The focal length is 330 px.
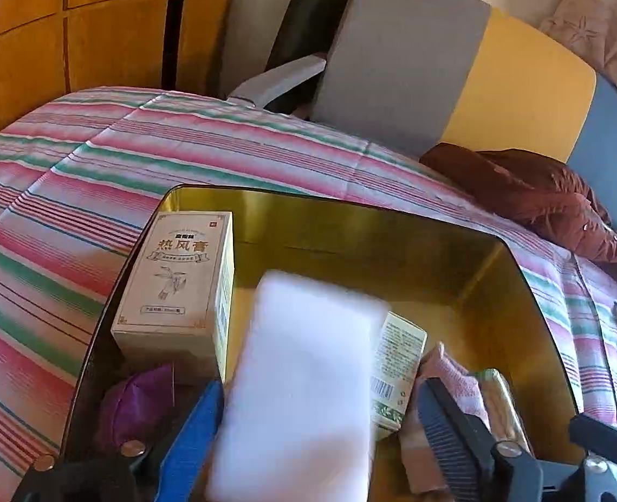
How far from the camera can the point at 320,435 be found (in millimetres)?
105

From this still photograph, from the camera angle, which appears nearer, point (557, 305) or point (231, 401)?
point (231, 401)

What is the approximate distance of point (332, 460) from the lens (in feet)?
0.324

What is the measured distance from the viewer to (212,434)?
0.311ft

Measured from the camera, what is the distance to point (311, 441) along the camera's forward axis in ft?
0.337

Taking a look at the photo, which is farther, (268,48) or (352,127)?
(268,48)

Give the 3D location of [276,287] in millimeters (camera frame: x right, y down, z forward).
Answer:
(-15, 17, 156)

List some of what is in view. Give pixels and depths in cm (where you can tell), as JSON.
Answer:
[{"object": "striped table", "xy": [29, 249]}, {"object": "gold tin", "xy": [497, 296], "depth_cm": 25.3}, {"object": "chair", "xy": [463, 74], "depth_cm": 75.4}]

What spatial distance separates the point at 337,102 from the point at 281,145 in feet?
1.999

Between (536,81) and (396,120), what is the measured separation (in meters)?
0.442

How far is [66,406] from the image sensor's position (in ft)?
0.476

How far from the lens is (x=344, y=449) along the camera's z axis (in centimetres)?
10.2

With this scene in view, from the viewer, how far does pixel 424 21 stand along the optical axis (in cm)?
72.3

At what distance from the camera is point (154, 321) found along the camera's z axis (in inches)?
5.56

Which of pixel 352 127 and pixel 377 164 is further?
pixel 352 127

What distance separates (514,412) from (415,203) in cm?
25.5

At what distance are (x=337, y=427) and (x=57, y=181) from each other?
0.361 metres

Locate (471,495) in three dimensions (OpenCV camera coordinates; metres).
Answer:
(0.041, 0.060, 0.059)
